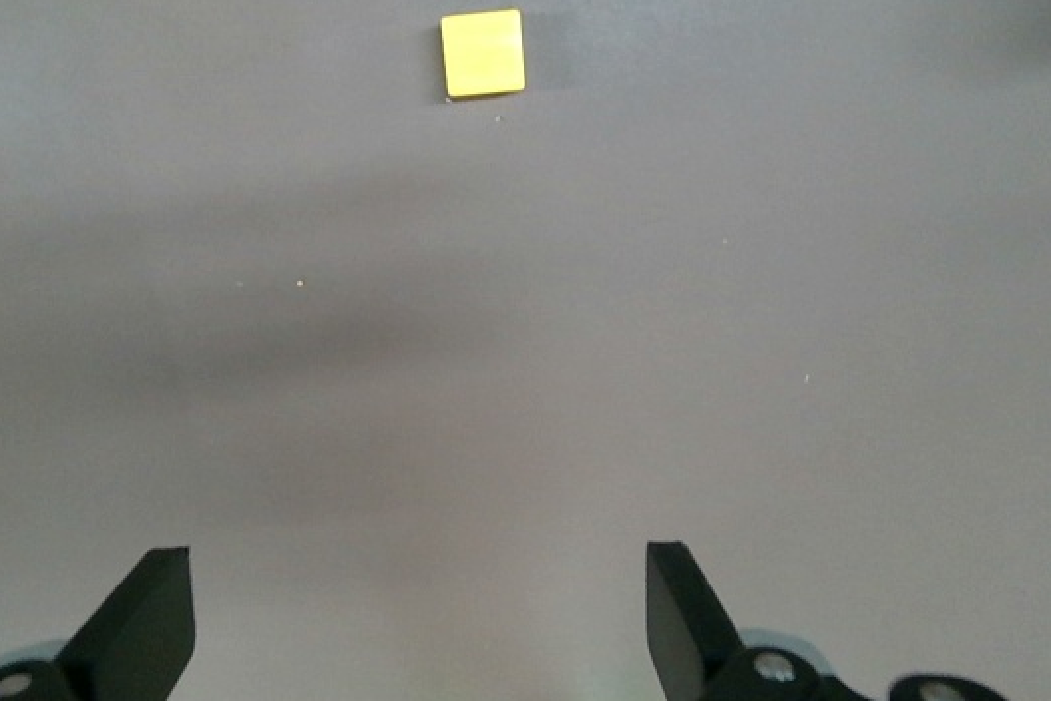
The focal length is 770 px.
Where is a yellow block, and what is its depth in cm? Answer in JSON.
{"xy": [484, 50], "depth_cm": 48.8}
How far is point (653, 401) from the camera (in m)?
0.590
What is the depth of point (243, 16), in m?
0.524
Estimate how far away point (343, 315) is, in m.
0.577
